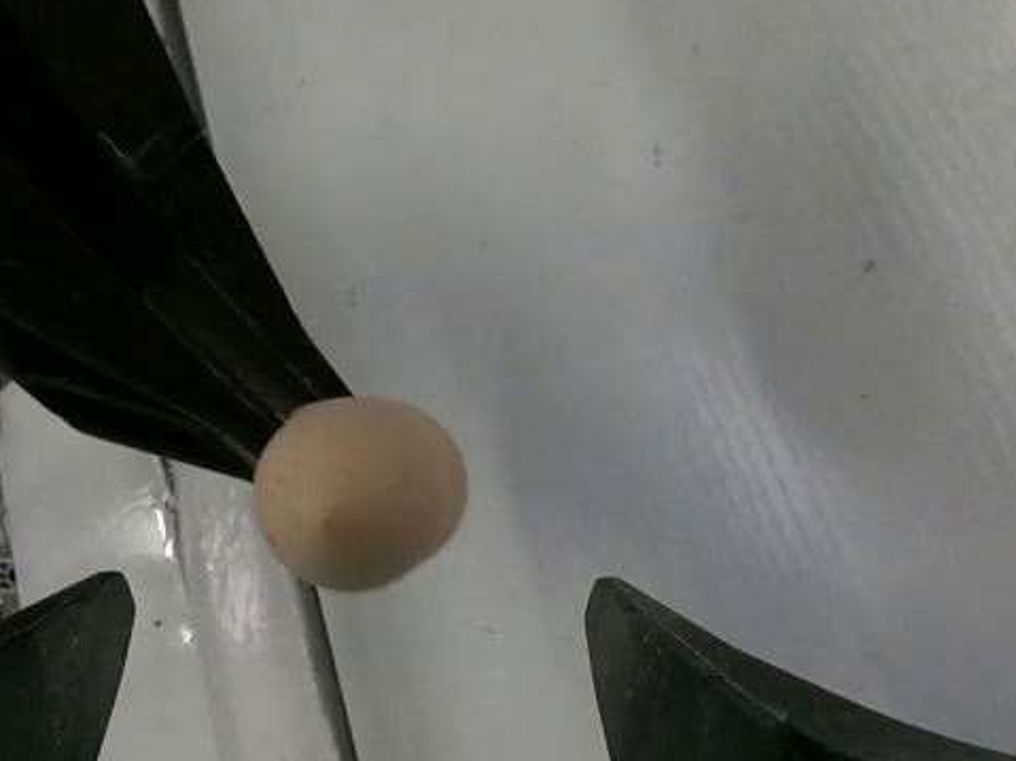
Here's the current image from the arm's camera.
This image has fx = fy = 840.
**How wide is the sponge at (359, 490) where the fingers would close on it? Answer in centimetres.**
3.5 cm

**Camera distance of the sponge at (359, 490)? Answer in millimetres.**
126 mm

